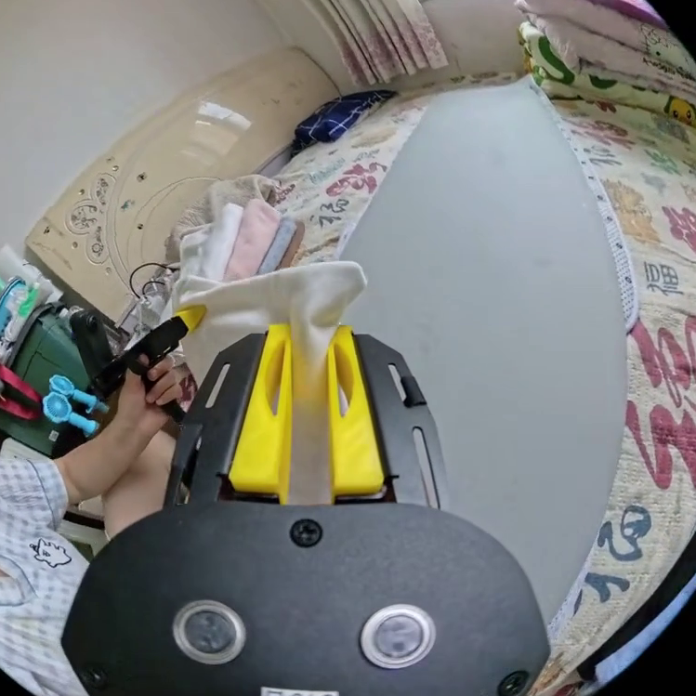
| the point at x=286, y=175 vs the point at x=453, y=291 closest | point at x=453, y=291 |
| the point at x=299, y=243-the point at x=117, y=245 closer to camera | point at x=299, y=243 |
| camera range to the point at x=167, y=167 (mm) | 987 |
| the point at x=292, y=184 z distance from camera (mm) | 1034 |
| estimated depth of the point at x=232, y=188 (mm) | 998 |
| range the point at x=453, y=291 to the point at x=117, y=245 (mm) | 1481 |
| 3D dist the point at x=292, y=184 to the point at x=232, y=188 (mm) | 284 |
